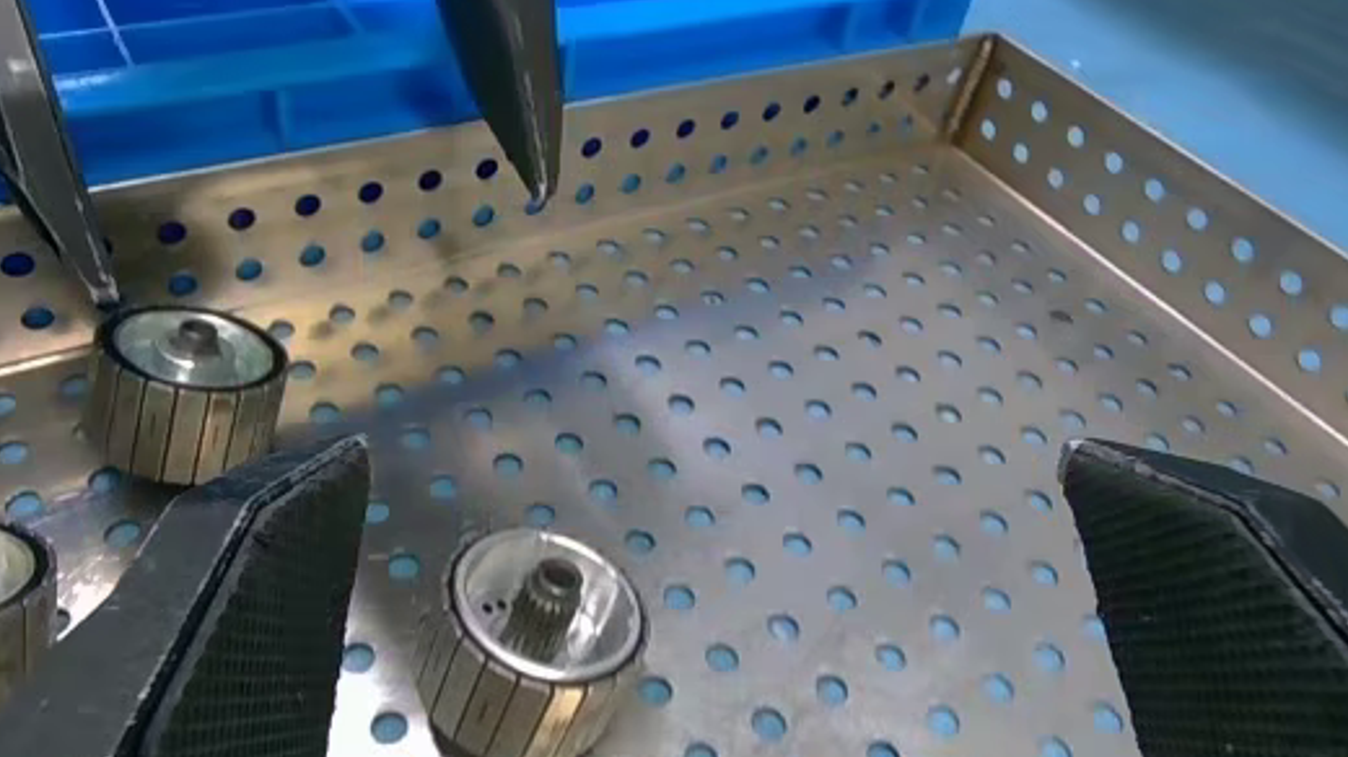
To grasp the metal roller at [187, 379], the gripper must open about 0.03 m.
